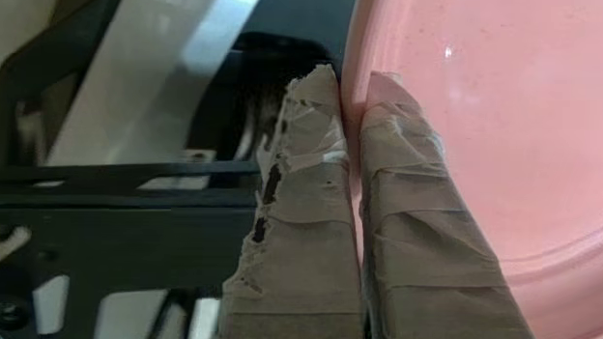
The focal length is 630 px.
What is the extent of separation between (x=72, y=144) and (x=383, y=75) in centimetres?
39.0

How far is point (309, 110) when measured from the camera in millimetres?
125

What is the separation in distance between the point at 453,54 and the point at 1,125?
41.3cm

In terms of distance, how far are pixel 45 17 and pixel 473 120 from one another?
59.4cm

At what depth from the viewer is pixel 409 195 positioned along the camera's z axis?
10.4cm

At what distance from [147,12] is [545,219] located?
33.4 centimetres

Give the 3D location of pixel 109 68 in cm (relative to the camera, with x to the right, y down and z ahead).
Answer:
(-14.2, -7.5, 45.6)

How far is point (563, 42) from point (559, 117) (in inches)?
0.93

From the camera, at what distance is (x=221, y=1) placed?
446mm

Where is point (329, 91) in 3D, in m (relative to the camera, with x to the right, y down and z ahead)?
(0.005, -0.017, 0.131)

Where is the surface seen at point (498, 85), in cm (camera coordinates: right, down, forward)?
(5.4, -2.3, 17.1)

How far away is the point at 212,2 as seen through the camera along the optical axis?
445 millimetres

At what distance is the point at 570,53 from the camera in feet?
0.579

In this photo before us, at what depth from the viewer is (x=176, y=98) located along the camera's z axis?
47.8 cm

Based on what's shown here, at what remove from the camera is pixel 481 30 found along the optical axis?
0.160m

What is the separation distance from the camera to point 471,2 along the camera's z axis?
6.06 inches

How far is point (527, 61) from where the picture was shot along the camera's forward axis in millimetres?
172
